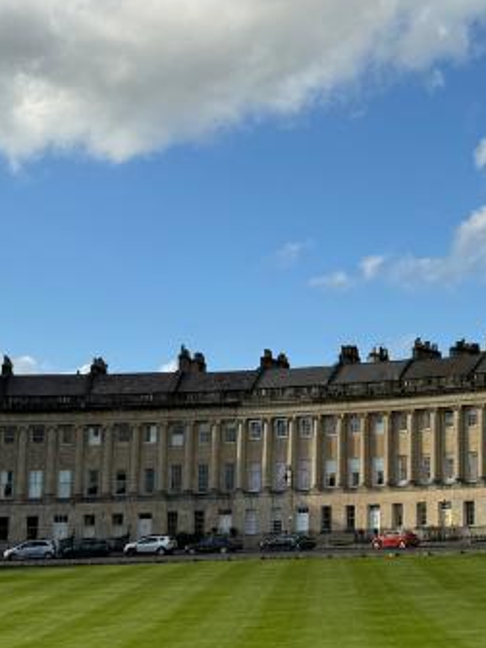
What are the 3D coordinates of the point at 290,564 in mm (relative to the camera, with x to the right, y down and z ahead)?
(2498, 13029, 70338)

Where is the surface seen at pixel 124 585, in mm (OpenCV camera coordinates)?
(-5135, 11253, 55352)

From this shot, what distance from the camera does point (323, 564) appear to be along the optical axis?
68.9 meters

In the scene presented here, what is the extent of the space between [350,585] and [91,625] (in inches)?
645

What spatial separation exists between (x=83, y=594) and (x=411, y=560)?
24.6 meters

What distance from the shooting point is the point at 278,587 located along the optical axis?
169 feet

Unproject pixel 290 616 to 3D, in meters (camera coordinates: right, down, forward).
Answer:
(1.34, 8.50, 37.79)

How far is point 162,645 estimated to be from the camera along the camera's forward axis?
30.7 meters

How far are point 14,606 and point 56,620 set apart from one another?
6.37m

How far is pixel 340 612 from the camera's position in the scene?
1510 inches

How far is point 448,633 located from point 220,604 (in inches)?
563

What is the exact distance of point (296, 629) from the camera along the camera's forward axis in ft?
109

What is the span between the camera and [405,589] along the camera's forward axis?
157 feet

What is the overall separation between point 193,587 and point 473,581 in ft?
36.7

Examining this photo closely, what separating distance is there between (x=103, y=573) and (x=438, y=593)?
23.8 metres

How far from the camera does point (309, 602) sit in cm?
4293

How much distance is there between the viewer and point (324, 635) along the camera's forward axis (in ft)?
103

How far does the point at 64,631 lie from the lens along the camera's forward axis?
3540cm
